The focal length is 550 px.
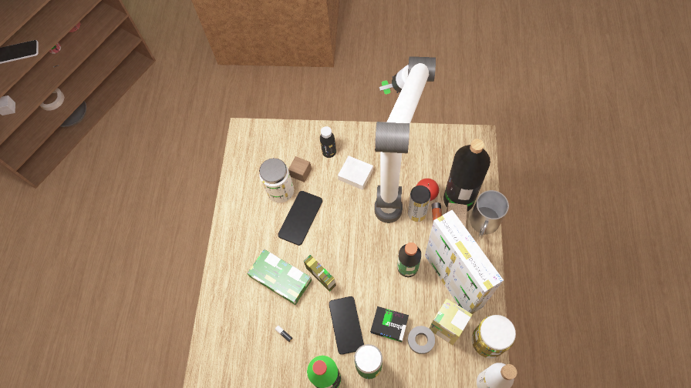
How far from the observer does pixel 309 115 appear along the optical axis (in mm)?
2549

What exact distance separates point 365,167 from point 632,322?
1278mm

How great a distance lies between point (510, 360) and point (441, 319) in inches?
35.69

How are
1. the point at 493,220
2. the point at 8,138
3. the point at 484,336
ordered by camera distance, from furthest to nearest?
the point at 8,138 > the point at 493,220 > the point at 484,336

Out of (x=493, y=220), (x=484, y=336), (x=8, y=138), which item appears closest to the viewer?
(x=484, y=336)

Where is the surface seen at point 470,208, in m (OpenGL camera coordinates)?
(0.350, -0.040, -1.538)

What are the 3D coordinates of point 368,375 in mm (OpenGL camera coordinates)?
(53, -427, -1295)

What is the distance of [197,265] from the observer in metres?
2.270

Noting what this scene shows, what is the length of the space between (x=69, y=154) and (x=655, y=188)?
8.479 ft

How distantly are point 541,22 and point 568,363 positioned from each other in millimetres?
1623

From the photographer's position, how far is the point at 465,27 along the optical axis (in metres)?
2.718

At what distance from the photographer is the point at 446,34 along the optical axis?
8.877 feet

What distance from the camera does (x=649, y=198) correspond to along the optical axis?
2296 mm

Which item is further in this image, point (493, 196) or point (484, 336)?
point (493, 196)

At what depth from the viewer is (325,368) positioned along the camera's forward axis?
1182 mm

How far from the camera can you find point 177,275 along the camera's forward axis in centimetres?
225.6

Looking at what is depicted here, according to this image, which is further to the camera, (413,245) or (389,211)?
(389,211)

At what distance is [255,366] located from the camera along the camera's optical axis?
4.586ft

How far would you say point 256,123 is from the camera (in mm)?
1700

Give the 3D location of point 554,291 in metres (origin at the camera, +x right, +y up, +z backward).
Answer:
(0.816, -0.382, -2.154)

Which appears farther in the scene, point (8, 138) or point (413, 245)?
point (8, 138)

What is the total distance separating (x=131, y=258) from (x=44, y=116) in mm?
752

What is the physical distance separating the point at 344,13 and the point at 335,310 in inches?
71.82
